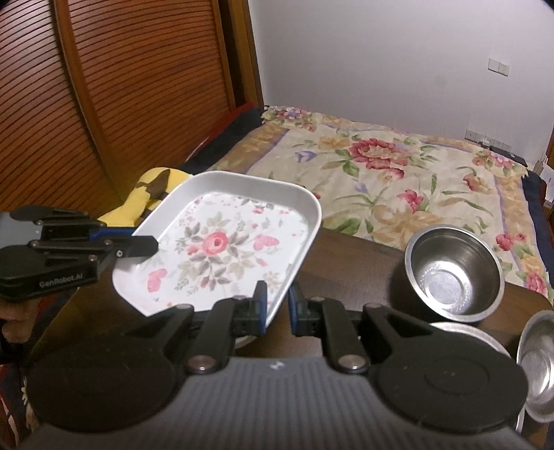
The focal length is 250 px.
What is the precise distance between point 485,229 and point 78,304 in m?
1.04

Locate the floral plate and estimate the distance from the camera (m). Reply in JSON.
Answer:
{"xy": [221, 242], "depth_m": 0.182}

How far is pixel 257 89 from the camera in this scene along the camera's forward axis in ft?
6.73

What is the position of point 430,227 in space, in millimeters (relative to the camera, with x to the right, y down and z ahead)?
(180, 1, 265)

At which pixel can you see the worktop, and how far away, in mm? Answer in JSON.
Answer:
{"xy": [350, 273], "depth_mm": 289}

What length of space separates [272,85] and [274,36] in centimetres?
47.3

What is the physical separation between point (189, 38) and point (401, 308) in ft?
3.76

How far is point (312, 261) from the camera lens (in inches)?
12.19

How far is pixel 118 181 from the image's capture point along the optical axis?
77.1cm

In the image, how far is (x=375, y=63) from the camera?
150.2 centimetres

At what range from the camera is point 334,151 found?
3.333ft

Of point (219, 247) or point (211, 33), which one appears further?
point (211, 33)

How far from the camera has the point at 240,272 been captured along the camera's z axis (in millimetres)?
164

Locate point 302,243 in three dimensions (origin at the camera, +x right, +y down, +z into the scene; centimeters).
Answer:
(1.6, 1.1, 17.0)

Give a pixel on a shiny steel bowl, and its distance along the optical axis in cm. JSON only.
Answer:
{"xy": [453, 273], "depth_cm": 25.8}

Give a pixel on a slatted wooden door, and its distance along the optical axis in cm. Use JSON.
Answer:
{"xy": [121, 97], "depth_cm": 66.9}

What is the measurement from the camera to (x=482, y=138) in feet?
4.63

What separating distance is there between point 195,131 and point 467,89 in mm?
1828

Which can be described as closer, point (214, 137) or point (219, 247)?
point (219, 247)

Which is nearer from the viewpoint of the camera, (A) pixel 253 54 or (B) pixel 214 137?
(B) pixel 214 137

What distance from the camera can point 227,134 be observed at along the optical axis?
42.89 inches
